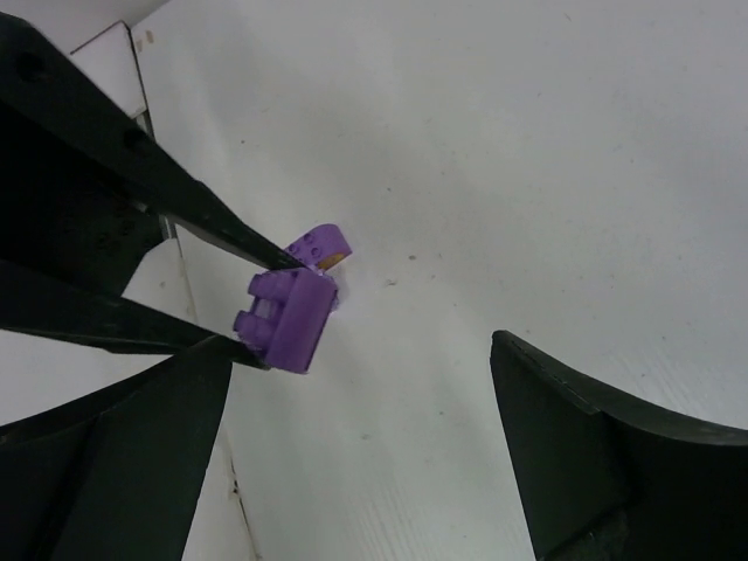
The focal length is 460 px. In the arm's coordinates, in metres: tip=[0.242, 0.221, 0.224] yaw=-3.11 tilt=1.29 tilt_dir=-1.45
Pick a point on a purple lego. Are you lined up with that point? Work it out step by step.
Purple lego: at (284, 321)
Going straight down, the gripper lands at: (458, 416)
Offset right in the picture ≈ -0.020 m
Offset up in the picture ≈ 0.005 m
Picture right, in the arm's axes = (cos(yaw), sin(yaw)) = (cos(-3.11), sin(-3.11)) = (-1.000, -0.032)
Picture up, in the arm's axes = (-sin(yaw), cos(yaw)) = (0.032, -1.000)
Move = offset right × picture right + offset up × picture up = -0.020 × (-1.000, -0.032) + 0.005 × (0.032, -1.000) = (0.020, -0.004) m
Goal = tip + move = (0.242, 0.221) + (0.020, -0.004) = (0.262, 0.217) m
Length of the move = √(0.020² + (-0.004)²) = 0.02040 m
Lined up (within 0.02 m)? 0.02040 ≥ 0.02, so no
